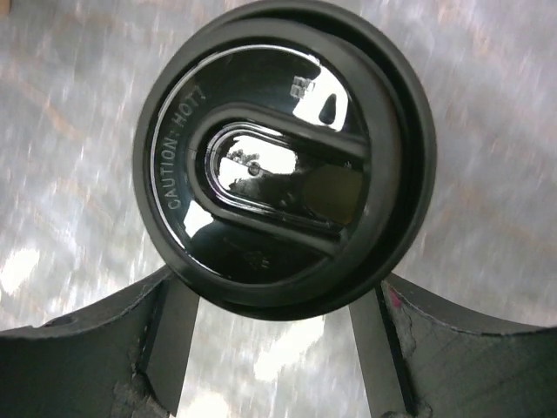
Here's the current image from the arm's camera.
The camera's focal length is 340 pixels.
The camera sees point x=427, y=391 at a depth of 0.070m.
Along the camera's viewing axis, point x=361, y=90 is 0.078m out.
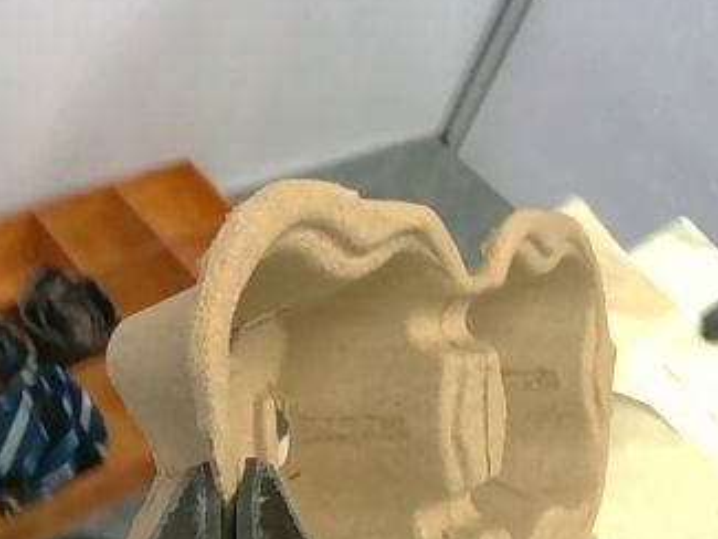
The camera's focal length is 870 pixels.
The camera sees point x=270, y=7 at a depth of 0.790m.
Along the camera's viewing axis, point x=277, y=522 is 0.109m out.
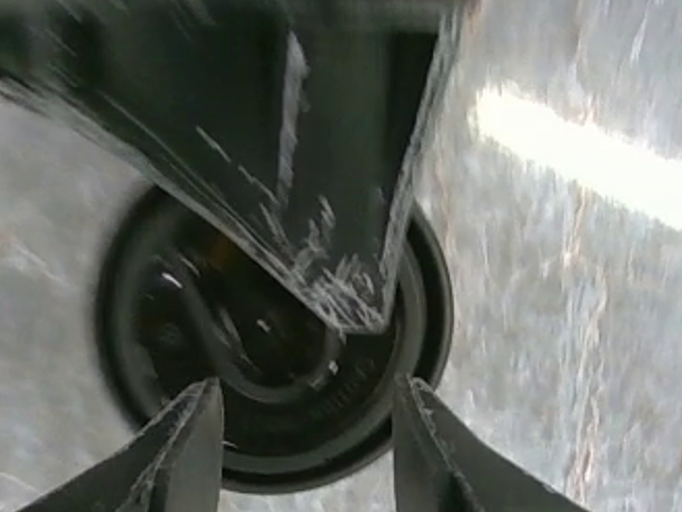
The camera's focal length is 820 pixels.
The camera sees point x=260, y=54 at a depth of 0.134m.
Along the camera's viewing axis, point x=413, y=135 is 0.141m out.
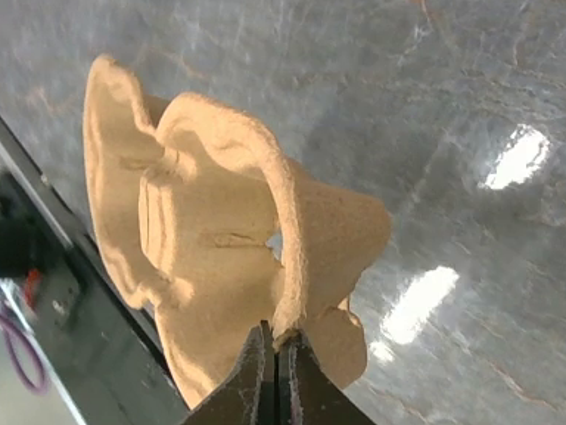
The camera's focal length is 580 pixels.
The camera sees point x=400, y=220 at a depth of 0.325m.
Along the camera's viewing axis, point x=528, y=394 is 0.276m out.
